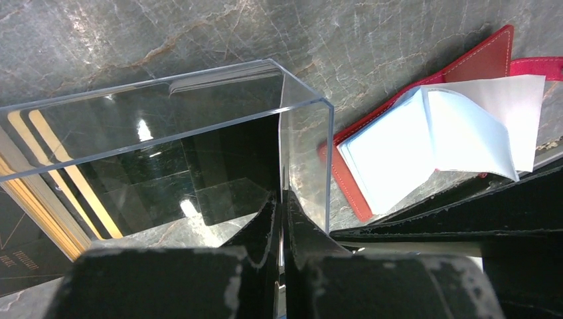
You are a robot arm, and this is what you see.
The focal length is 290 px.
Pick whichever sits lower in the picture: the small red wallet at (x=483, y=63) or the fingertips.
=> the fingertips
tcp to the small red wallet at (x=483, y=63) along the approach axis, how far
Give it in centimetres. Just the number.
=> 10.2
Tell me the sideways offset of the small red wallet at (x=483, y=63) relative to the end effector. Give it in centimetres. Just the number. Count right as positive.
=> 14.4
